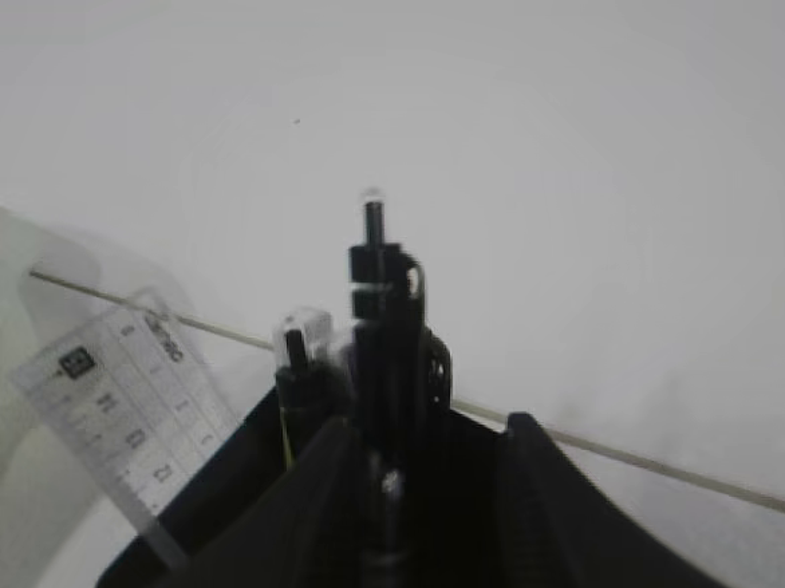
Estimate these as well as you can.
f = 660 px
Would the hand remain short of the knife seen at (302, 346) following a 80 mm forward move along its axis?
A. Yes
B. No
B
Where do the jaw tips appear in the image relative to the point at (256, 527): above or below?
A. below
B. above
B
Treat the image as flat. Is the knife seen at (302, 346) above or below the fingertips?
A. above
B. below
A
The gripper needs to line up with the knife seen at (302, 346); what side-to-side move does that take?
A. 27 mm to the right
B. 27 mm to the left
B
